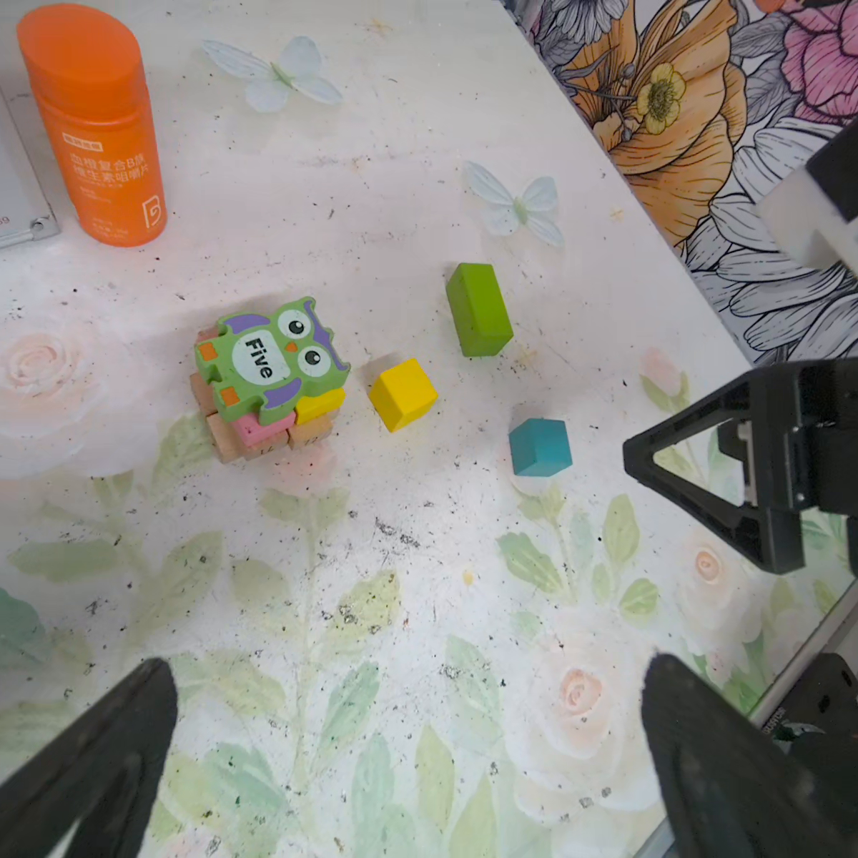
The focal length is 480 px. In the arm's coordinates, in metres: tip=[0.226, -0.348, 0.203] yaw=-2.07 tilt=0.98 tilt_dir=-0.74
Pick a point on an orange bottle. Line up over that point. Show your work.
Orange bottle: pixel (84, 61)
Spot straight below the gripper: (292, 683)
Offset right in the image ≈ -0.133 m
Offset up in the image ≈ 0.243 m
Image right, in the arm's axes = (cos(yaw), sin(yaw)) = (cos(-2.07), sin(-2.07)) = (-0.479, -0.878)
Image up, in the arm's axes = (-sin(yaw), cos(yaw)) = (0.878, -0.479)
Move = offset right × image right + offset up × image up = -0.133 × (-0.479, -0.878) + 0.243 × (0.878, -0.479) = (0.277, 0.000) m
Goal = tip + move = (0.226, -0.348) + (0.277, 0.000) = (0.503, -0.348) m
Length of the move = √(0.277² + 0.000²) = 0.277 m
Lined up to begin with (within 0.02 m)? 0.277 ≥ 0.02, so no
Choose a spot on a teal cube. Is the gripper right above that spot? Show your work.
Teal cube: pixel (541, 454)
Spot straight below the gripper: (292, 683)
Offset right in the image ≈ 0.148 m
Offset up in the image ≈ 0.126 m
Image right, in the arm's axes = (cos(yaw), sin(yaw)) = (cos(-2.07), sin(-2.07)) = (-0.479, -0.878)
Image up, in the arm's axes = (-sin(yaw), cos(yaw)) = (0.878, -0.479)
Move = offset right × image right + offset up × image up = 0.148 × (-0.479, -0.878) + 0.126 × (0.878, -0.479) = (0.040, -0.190) m
Goal = tip + move = (0.226, -0.348) + (0.040, -0.190) = (0.266, -0.538) m
Length of the move = √(0.040² + (-0.190)²) = 0.194 m
Lined up (within 0.02 m)? 0.194 ≥ 0.02, so no
